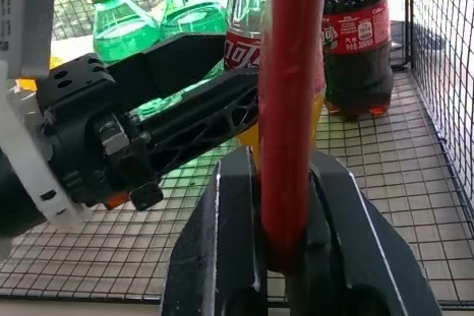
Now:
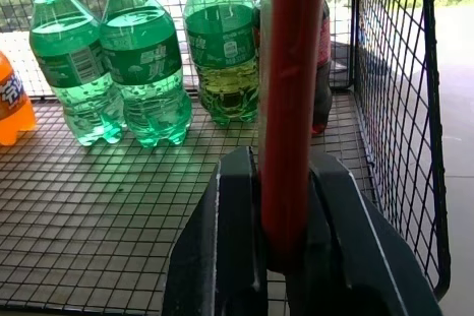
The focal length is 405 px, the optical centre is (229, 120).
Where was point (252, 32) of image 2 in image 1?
hidden
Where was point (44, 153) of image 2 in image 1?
hidden
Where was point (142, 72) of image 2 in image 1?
hidden
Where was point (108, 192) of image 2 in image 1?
[181, 187]
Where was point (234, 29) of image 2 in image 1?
hidden
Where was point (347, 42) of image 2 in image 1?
[401, 19]
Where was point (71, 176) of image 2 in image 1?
hidden
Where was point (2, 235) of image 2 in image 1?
[89, 233]
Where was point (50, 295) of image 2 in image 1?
[146, 285]
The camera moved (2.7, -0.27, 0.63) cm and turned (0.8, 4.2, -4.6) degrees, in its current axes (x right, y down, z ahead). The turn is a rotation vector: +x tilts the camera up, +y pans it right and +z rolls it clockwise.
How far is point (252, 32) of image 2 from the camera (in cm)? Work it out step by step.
Match in image 1: hidden, so can't triangulate
Depth by eye ≈ 32.3 cm
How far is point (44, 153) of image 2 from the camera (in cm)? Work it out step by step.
Match in image 1: hidden, so can't triangulate
Depth by eye ≈ 35.4 cm
